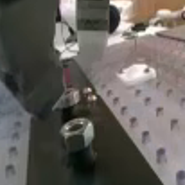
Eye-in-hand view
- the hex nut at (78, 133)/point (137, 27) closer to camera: the hex nut at (78, 133)
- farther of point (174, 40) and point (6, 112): point (174, 40)
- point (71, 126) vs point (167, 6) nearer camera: point (71, 126)
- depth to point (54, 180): 0.151 m
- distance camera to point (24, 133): 0.242 m
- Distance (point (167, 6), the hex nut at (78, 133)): 3.031 m
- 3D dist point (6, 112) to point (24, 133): 0.075 m
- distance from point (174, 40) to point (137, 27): 0.623 m
